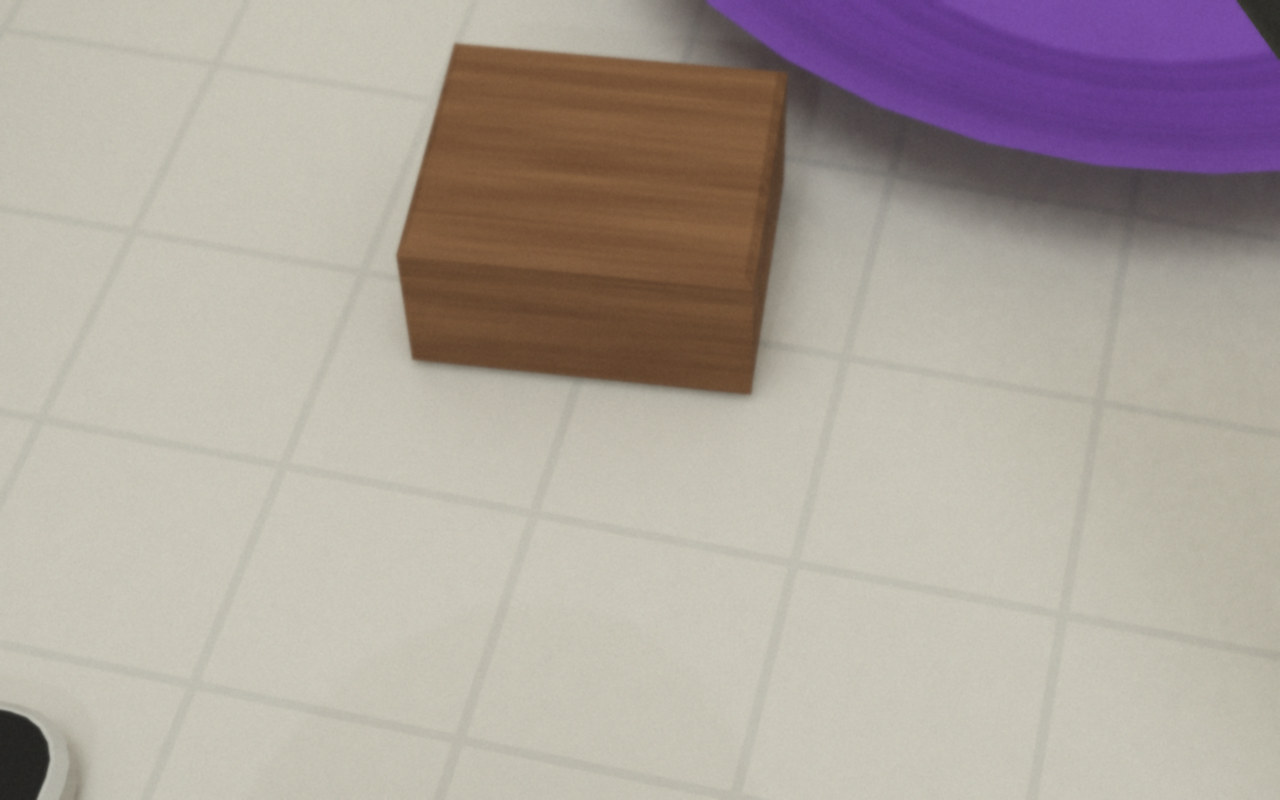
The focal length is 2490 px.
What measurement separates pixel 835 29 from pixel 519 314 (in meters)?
0.07

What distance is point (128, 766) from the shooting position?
316mm

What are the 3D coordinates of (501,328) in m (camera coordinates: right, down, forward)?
(-0.019, -0.010, 0.344)

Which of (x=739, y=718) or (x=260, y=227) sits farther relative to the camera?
(x=260, y=227)

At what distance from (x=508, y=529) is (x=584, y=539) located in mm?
10

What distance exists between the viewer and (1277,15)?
238 mm

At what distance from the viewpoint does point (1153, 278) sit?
1.184 feet

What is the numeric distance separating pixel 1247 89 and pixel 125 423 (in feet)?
0.56

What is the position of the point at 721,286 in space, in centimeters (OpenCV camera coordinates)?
(1.1, -1.5, 33.0)

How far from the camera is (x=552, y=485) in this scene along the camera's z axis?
1.118ft

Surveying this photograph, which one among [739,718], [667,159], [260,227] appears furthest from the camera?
[260,227]

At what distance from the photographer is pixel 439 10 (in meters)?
0.40

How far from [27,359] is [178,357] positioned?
0.02m

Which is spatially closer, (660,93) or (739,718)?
(739,718)

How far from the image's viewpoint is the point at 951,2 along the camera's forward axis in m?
0.39

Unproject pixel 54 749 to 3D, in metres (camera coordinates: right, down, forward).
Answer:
(-0.073, 0.043, 0.308)

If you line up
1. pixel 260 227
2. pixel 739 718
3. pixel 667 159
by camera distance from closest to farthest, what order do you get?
1. pixel 739 718
2. pixel 667 159
3. pixel 260 227

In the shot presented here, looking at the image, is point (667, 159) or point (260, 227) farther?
point (260, 227)

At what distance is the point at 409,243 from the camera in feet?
1.10

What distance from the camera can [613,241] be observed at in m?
0.33

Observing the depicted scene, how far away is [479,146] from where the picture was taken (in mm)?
345

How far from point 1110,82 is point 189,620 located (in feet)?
0.52

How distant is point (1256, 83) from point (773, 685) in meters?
0.12
